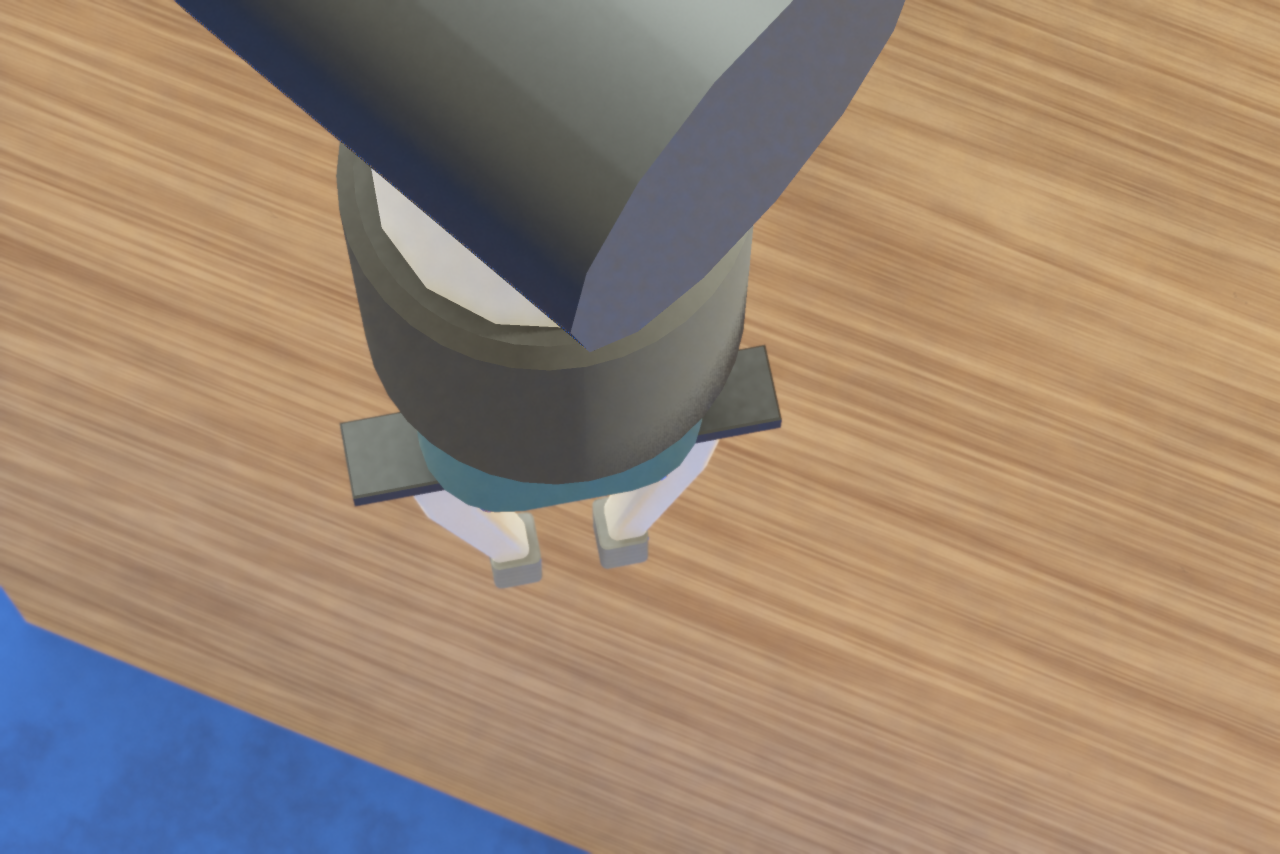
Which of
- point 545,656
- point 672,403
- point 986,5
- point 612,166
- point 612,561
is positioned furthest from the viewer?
point 545,656

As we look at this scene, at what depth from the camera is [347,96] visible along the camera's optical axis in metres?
0.477

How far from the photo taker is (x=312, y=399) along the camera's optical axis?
3.694 ft

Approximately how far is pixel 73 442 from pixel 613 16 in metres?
0.905

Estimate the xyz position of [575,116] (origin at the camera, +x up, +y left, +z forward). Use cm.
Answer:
(4.1, 0.9, 45.5)

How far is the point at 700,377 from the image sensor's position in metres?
0.591

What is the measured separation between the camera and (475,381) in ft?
1.850

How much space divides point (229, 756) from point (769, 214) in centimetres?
99.3

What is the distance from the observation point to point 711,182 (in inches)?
19.05

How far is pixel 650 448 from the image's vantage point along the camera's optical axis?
0.605 m

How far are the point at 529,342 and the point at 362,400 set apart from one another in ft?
1.823

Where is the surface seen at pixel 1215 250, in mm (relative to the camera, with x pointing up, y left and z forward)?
(37, -121, 720)

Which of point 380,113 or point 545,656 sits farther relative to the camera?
point 545,656

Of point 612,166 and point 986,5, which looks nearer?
point 612,166

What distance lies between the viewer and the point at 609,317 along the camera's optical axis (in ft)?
1.606

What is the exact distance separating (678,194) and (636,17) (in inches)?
1.23

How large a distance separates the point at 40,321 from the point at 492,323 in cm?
64.9

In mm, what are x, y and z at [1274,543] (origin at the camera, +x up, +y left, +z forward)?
(-30, -162, 876)

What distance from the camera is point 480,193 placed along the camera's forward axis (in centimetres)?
46.9

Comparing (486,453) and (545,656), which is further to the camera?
(545,656)

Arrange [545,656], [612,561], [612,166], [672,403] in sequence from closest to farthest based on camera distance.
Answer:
1. [612,166]
2. [672,403]
3. [612,561]
4. [545,656]

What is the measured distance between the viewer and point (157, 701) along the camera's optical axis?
1751mm

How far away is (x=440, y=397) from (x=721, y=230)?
0.295 feet
